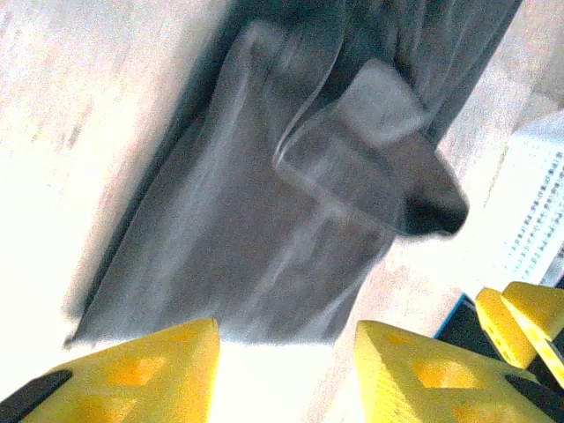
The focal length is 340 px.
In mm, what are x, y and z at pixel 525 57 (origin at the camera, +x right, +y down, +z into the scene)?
(266, -167, 371)

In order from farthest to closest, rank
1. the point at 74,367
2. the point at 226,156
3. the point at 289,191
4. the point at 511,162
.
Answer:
the point at 511,162, the point at 289,191, the point at 226,156, the point at 74,367

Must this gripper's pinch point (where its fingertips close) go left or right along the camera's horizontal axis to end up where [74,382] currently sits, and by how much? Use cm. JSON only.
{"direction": "left", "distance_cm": 3.8}

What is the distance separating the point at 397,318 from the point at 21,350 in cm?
44.4

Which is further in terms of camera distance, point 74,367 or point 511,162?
point 511,162

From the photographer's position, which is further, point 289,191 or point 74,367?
point 289,191

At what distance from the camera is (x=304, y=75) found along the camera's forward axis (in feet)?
0.549

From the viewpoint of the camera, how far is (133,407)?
0.055 metres

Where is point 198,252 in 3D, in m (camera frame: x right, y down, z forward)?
(-0.045, 0.022, 0.185)

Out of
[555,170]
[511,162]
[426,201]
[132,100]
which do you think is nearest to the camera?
[132,100]

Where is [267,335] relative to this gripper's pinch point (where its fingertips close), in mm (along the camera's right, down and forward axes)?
(-12, 54, 151)

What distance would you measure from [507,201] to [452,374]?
48.6cm

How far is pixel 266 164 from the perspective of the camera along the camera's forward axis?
0.623 feet

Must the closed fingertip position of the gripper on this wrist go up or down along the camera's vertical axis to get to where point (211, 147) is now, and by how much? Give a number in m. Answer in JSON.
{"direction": "up", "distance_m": 0.065}

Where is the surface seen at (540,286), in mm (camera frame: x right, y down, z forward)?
(164, 48, 215)

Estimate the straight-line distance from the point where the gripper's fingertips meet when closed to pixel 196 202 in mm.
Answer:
99

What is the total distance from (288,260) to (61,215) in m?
0.130

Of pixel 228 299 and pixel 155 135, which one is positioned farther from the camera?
pixel 228 299

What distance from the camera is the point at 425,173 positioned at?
23.9 cm

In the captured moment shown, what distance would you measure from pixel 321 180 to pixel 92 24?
131 mm

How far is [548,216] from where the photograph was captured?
0.417 meters

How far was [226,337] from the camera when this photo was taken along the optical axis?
222 mm

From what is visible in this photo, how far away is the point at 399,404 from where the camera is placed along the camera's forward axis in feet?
0.197

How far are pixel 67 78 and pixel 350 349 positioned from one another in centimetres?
40.6

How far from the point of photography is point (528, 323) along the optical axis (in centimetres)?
21.0

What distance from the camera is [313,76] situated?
16.8 centimetres

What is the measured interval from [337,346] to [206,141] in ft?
1.043
